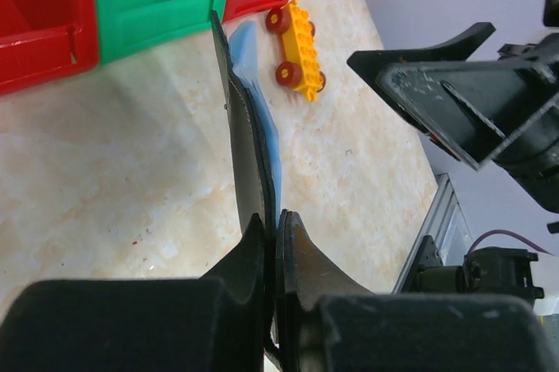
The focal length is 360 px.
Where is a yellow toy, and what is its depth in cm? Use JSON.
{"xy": [300, 76], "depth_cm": 38.7}
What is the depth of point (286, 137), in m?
0.388
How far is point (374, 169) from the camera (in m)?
0.529
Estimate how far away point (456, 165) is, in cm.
75.4
